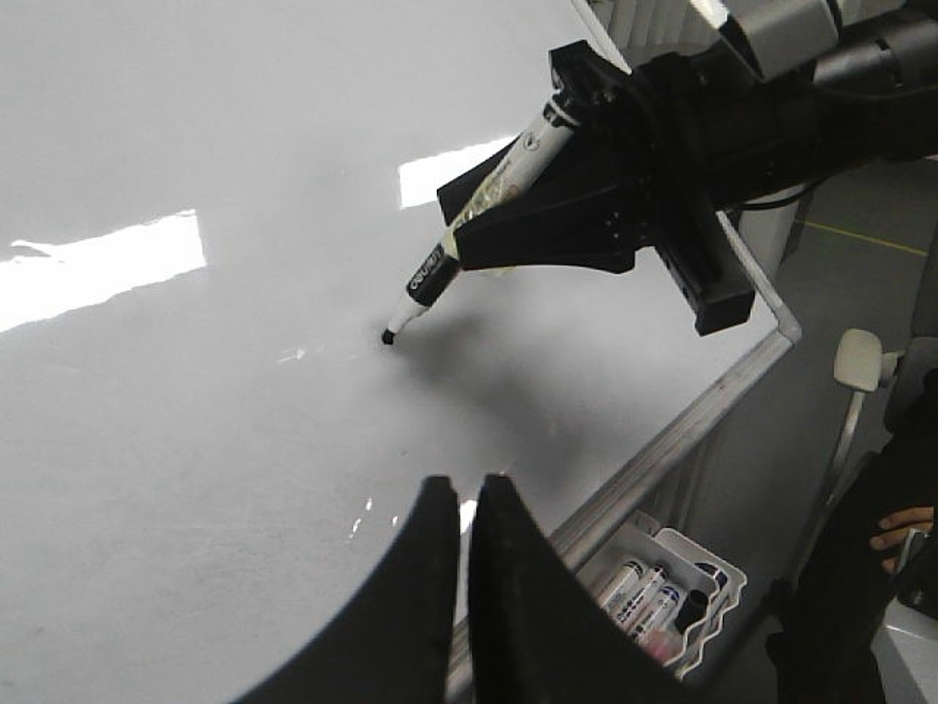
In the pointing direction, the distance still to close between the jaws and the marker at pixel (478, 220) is 202 mm.
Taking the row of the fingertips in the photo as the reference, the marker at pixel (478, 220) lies above it.
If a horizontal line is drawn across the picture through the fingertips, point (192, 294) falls above it.
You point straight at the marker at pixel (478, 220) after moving 7 mm right and 6 mm up.
